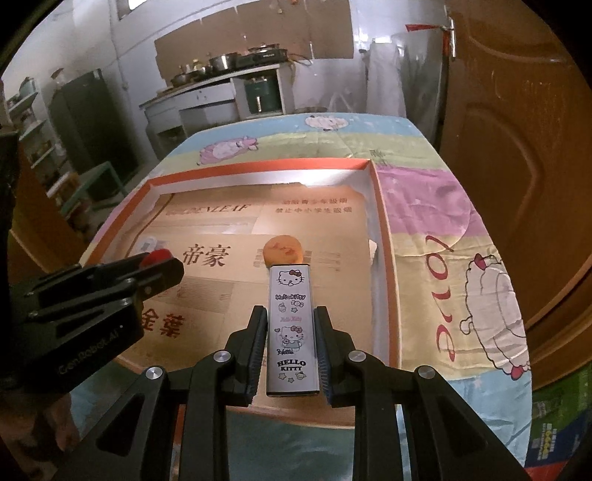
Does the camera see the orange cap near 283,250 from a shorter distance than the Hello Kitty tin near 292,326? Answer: No
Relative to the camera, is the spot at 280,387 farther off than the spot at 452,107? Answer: No
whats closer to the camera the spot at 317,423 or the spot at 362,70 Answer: The spot at 317,423, it seems.
